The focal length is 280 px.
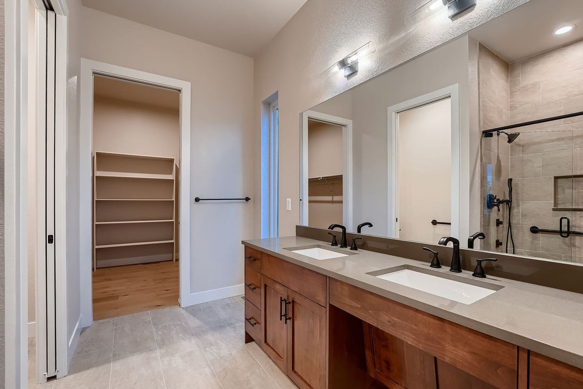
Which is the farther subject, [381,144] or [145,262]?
[145,262]

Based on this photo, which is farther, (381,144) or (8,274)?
(381,144)

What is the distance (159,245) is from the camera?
4877 mm

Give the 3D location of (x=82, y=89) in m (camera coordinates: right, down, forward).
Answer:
(-1.77, -0.89, 2.46)

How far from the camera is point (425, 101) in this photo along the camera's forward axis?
4.85 feet

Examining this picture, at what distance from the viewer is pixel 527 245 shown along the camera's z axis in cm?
109

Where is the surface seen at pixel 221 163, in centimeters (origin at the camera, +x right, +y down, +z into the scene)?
(-76, -34, 313)

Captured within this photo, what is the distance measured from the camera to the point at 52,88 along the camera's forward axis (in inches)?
67.7

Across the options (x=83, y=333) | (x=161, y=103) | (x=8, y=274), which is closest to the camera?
(x=8, y=274)

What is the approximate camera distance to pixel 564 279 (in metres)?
0.97

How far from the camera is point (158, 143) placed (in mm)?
4814

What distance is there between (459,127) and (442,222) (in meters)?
0.46

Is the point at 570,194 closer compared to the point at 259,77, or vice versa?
the point at 570,194

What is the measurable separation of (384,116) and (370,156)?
0.26 meters

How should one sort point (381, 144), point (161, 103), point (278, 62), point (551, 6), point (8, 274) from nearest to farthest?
point (8, 274)
point (551, 6)
point (381, 144)
point (278, 62)
point (161, 103)

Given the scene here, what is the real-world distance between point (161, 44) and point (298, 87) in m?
1.47

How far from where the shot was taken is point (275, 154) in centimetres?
312

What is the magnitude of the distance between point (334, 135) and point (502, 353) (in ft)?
5.50

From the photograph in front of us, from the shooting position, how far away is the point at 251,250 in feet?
6.84

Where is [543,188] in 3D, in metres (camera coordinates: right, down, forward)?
(0.97, -0.02, 1.06)

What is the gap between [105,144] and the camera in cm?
443

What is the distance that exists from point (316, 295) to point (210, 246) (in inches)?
76.4

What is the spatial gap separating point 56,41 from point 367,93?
6.34 feet
